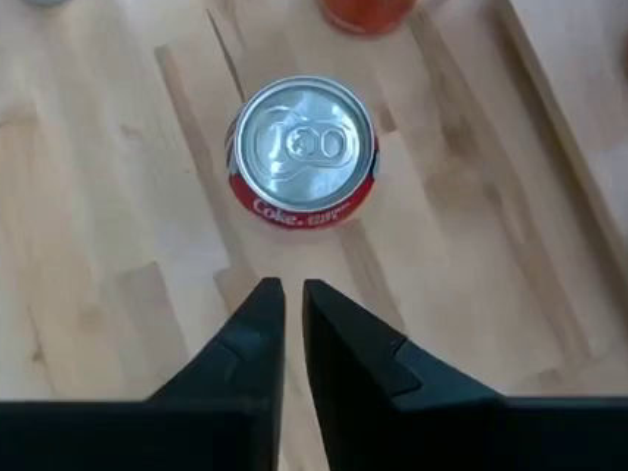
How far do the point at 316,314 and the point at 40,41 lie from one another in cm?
31.7

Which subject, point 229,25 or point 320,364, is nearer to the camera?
point 320,364

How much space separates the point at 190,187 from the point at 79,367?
0.438 feet

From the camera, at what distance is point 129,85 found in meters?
0.30

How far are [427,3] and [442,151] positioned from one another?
0.332 feet

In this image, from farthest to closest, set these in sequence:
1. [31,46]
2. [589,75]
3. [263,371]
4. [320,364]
[31,46] > [589,75] > [320,364] > [263,371]

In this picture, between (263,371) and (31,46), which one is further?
(31,46)

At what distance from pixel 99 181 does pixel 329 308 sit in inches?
10.10

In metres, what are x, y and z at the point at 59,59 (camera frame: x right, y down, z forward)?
(-0.172, -0.119, 0.301)

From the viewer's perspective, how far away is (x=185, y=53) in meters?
0.31

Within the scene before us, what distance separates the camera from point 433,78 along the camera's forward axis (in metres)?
0.32

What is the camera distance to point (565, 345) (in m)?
0.31

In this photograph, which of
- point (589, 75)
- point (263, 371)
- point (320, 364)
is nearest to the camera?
point (263, 371)

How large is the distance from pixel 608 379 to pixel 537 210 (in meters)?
0.11

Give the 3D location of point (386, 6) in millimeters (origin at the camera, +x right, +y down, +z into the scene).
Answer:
(41, -132, 278)

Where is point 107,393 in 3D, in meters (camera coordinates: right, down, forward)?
(-0.129, 0.099, 0.287)

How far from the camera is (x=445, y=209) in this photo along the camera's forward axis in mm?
313

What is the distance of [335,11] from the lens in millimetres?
298

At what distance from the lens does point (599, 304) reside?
0.32m

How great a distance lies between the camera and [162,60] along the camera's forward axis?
0.31 meters

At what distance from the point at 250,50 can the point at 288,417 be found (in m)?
0.24

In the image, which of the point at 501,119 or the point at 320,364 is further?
the point at 501,119

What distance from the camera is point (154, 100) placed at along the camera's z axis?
304 millimetres
